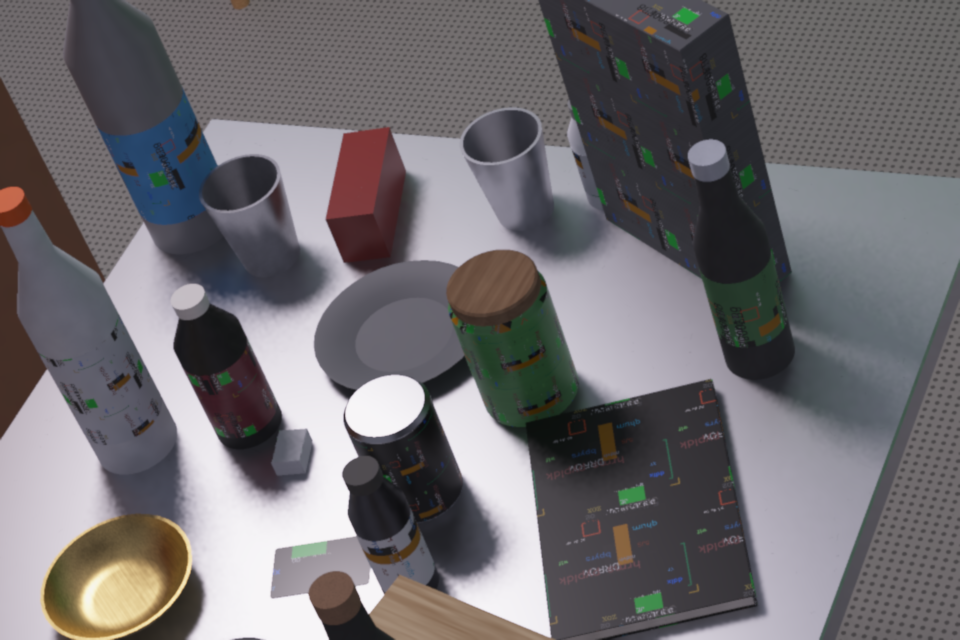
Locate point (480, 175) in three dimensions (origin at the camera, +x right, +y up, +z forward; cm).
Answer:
(0.0, 13.0, 219.2)

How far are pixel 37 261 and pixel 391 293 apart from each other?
0.356m

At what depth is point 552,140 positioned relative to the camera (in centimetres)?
336.3

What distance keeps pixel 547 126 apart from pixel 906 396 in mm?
1471

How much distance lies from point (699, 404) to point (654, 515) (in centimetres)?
12.0

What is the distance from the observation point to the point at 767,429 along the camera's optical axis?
199.1 centimetres

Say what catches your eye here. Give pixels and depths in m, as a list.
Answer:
- box [658, 112]: 1.995 m

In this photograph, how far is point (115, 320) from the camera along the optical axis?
6.775 feet

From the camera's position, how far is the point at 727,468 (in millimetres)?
1954

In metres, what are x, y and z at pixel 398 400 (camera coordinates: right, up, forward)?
(-0.066, -0.065, 1.968)

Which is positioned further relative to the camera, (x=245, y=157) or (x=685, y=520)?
(x=245, y=157)

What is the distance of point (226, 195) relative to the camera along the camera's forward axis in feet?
7.490

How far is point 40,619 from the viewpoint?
2.056m

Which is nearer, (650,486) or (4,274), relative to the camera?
(650,486)

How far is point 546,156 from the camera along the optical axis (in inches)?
87.21

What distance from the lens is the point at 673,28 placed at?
6.293 ft

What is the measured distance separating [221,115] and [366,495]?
180.3 centimetres

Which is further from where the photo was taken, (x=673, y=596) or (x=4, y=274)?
(x=4, y=274)
